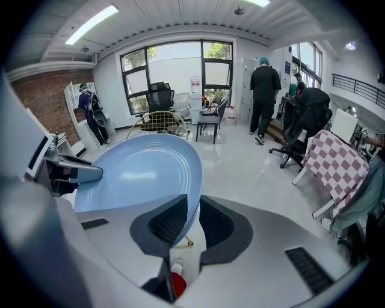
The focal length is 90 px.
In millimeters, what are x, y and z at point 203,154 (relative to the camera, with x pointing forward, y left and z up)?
(1405, -154, -72)

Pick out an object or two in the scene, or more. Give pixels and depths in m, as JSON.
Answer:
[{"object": "plate", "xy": [138, 172], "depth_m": 0.165}]

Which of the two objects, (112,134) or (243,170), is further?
(112,134)

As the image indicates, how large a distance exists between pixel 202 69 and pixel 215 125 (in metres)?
2.060

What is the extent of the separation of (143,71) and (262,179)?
3887mm

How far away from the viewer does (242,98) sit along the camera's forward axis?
203.7 cm

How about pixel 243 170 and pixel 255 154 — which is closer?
pixel 243 170

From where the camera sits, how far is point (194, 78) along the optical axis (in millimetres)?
1932

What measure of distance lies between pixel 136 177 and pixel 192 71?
314.6cm

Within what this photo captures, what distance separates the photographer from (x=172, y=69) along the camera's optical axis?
2153 millimetres

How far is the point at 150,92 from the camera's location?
58.44 inches

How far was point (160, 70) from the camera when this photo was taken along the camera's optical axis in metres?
2.145

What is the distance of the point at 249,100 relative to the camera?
6.736ft

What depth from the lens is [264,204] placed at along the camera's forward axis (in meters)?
0.699

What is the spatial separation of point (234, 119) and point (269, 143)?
1.136 meters

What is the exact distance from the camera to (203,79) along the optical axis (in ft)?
7.691

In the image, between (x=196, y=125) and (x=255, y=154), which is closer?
(x=255, y=154)

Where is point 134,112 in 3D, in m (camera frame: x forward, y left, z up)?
(2.826, 2.140, 1.377)
